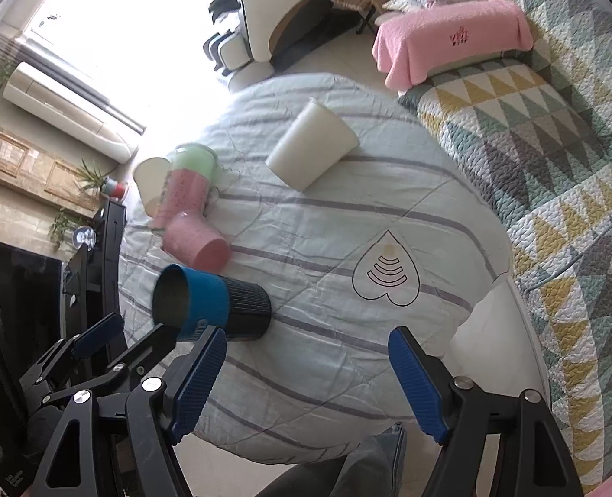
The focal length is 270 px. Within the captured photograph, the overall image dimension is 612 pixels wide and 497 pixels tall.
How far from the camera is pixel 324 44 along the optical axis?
1.494 metres

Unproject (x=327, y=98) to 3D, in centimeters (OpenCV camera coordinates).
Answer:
(3.0, -21.0, 33.1)

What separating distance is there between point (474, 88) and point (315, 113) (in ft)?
2.288

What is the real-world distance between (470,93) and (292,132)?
68.4 centimetres

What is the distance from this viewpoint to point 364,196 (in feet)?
0.877

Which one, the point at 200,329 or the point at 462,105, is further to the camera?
the point at 462,105

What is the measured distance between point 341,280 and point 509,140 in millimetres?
661

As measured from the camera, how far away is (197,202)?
33.4 centimetres

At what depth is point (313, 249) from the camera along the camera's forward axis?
0.274 meters

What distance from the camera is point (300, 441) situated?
22.3 centimetres

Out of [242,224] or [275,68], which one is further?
[275,68]

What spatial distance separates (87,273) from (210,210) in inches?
65.73

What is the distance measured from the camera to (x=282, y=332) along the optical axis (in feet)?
0.859

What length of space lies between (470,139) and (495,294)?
0.500 m

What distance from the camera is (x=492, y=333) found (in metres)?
0.683

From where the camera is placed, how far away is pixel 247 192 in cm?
33.9

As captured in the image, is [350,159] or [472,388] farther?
[350,159]

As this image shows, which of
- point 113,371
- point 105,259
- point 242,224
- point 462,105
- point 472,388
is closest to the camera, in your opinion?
point 472,388

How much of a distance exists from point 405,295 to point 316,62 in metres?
1.761

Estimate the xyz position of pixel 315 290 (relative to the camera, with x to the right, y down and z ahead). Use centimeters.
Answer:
(1.0, 4.1, 26.0)

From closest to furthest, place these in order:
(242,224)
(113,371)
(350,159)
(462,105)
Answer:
(113,371), (350,159), (242,224), (462,105)

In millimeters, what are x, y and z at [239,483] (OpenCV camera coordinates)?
(-316, 1096, 861)

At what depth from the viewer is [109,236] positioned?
156.4 centimetres
